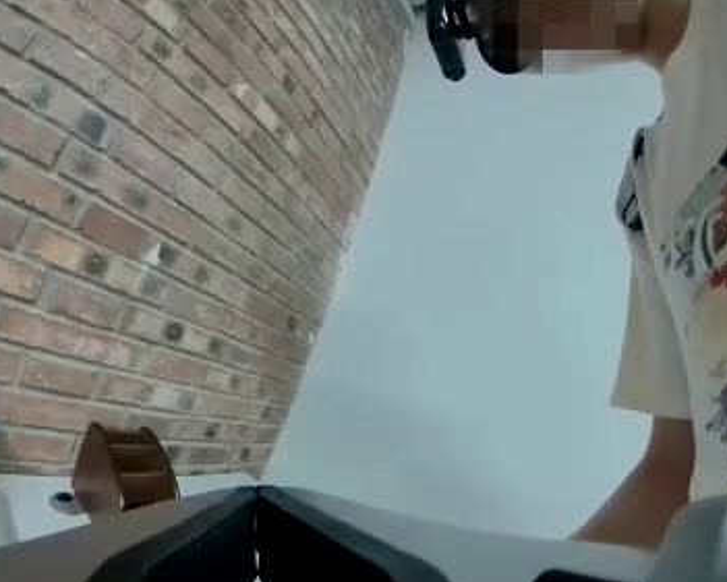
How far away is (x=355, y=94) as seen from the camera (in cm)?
88.1

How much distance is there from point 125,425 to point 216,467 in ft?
0.92

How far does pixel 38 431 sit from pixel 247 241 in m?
0.50

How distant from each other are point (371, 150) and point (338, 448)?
0.88 m

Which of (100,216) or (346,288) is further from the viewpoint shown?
(346,288)

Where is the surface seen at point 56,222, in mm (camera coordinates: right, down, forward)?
(-378, -107, 276)

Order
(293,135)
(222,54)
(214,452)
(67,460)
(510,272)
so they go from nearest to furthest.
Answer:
(67,460)
(222,54)
(214,452)
(293,135)
(510,272)

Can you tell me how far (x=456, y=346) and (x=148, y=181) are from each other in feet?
2.37

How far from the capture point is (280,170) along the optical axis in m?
0.65

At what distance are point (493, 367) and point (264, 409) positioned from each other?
1.819ft

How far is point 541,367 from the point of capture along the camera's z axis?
2.292 ft

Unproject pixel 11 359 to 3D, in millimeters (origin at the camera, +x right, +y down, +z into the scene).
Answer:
(-435, 74, 225)

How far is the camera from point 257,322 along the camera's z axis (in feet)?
2.13

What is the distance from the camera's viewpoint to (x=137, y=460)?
32.0cm

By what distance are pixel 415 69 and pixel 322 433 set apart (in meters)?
1.32

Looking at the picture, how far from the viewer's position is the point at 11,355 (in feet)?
0.74

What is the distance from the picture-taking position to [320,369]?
83.2 cm

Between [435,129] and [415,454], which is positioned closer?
[415,454]

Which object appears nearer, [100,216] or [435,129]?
[100,216]

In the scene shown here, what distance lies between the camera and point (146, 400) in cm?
41.9

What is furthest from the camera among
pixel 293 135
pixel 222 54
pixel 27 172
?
pixel 293 135

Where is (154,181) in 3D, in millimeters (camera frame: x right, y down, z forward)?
(-303, -182, 400)

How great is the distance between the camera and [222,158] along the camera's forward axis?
51.2 cm
